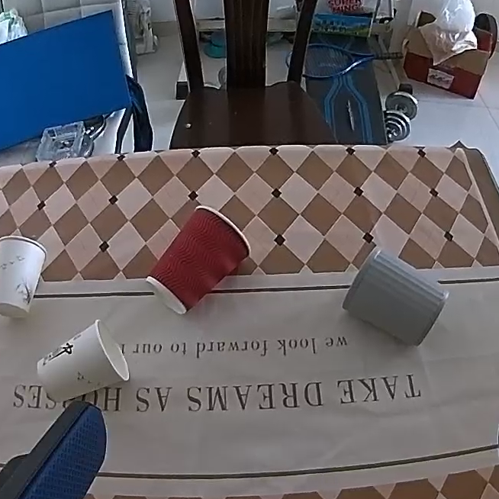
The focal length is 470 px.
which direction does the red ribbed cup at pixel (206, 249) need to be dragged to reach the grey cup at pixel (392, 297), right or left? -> right
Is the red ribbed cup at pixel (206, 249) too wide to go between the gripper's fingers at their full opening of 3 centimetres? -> yes
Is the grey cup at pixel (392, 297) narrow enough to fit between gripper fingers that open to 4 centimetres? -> no
